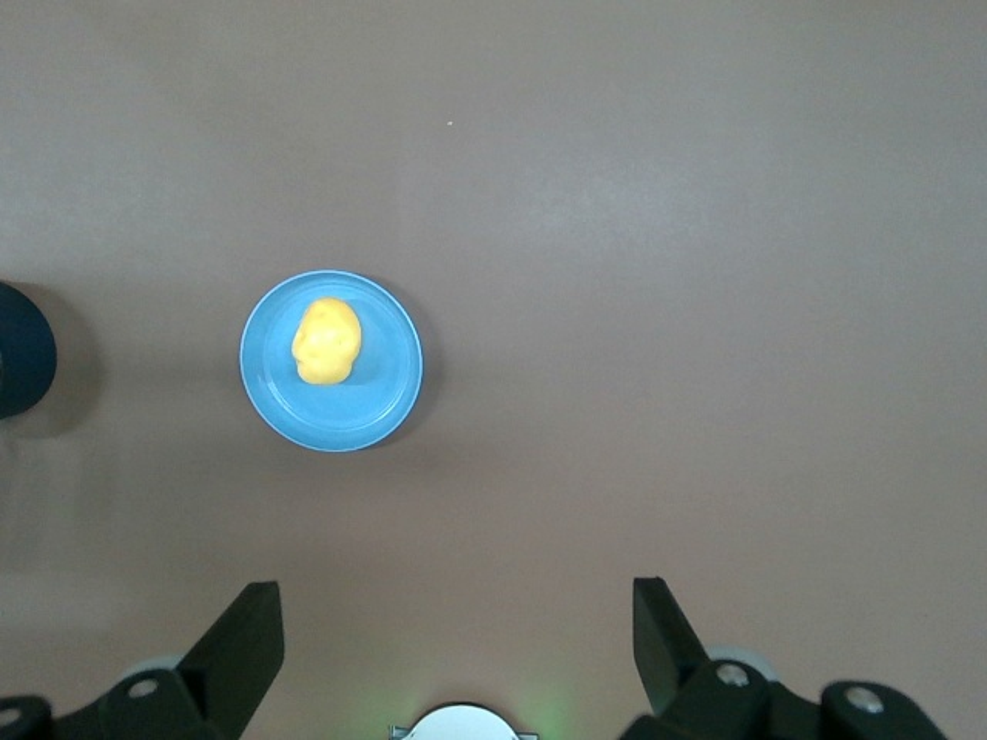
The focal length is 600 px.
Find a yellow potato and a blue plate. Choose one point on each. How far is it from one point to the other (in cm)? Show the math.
Yellow potato: at (327, 338), depth ≈ 61.1 cm
Blue plate: at (344, 417), depth ≈ 66.9 cm
Difference in the image plane ≈ 8.5 cm
Depth difference = 66.9 − 61.1 = 5.8 cm
Distance = √(difference in the image plane² + depth difference²) = √(8.5² + 5.8²) = 10.3 cm
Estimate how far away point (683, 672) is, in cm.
11.2
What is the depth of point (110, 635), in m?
0.72
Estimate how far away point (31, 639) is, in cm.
72.6
